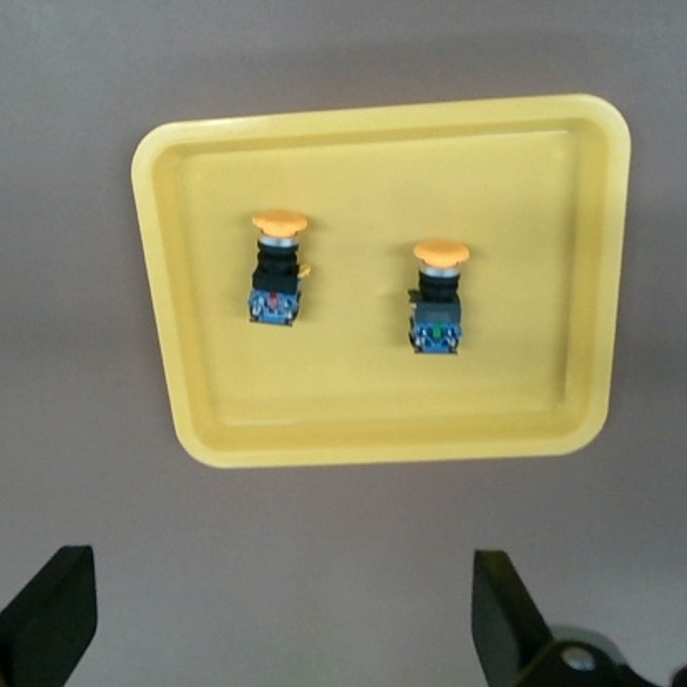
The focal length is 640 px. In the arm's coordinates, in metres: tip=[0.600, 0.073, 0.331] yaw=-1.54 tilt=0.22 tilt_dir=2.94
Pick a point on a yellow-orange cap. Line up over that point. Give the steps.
Yellow-orange cap: pixel (276, 223)
Spot straight below the gripper: (337, 267)
Gap right in the picture ~ -0.040 m
Gap up in the picture ~ 0.039 m
Picture right, in the arm's axes = (cos(yaw), sin(yaw)) = (cos(-1.54), sin(-1.54)) = (0.031, -1.000)
Picture up, in the arm's axes = (-sin(yaw), cos(yaw)) = (1.000, 0.031)
Move = gap right * picture right + gap up * picture up = -0.040 * (0.031, -1.000) + 0.039 * (1.000, 0.031) = (0.038, 0.041) m
Target = tip + move = (0.600, 0.073) + (0.038, 0.041) = (0.638, 0.114) m
Length of the move = sqrt(0.038**2 + 0.041**2) = 0.056 m
Lined up before moving (within 0.02 m)? 0.056 >= 0.02, so no
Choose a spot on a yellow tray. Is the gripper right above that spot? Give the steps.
Yellow tray: pixel (520, 180)
Spot straight below the gripper: (337, 267)
Gap right in the picture ~ 0.130 m
Gap up in the picture ~ 0.064 m
Picture right, in the arm's axes = (cos(yaw), sin(yaw)) = (cos(-1.54), sin(-1.54)) = (0.031, -1.000)
Picture up, in the arm's axes = (-sin(yaw), cos(yaw)) = (1.000, 0.031)
Move = gap right * picture right + gap up * picture up = 0.130 * (0.031, -1.000) + 0.064 * (1.000, 0.031) = (0.068, -0.128) m
Target = tip + move = (0.600, 0.073) + (0.068, -0.128) = (0.668, -0.055) m
Length of the move = sqrt(0.068**2 + (-0.128)**2) = 0.145 m
Lined up (within 0.02 m)? 0.145 >= 0.02, so no
